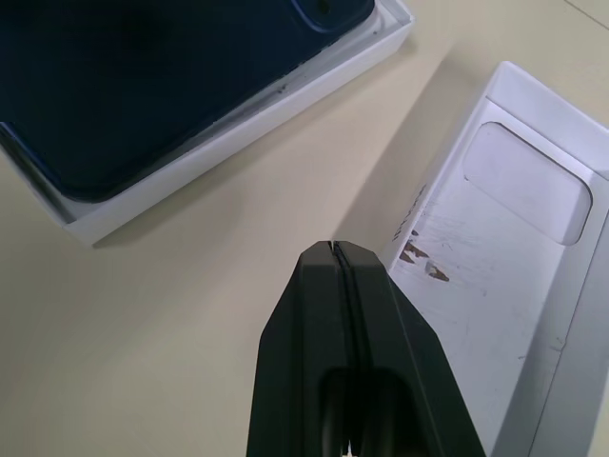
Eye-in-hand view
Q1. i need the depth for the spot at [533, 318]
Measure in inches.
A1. 6.6 inches

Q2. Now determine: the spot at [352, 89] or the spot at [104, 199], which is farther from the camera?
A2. the spot at [352, 89]

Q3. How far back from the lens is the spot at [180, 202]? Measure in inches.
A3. 6.0 inches

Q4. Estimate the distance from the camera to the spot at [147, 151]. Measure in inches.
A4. 5.6 inches

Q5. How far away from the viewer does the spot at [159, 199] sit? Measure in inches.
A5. 5.9 inches

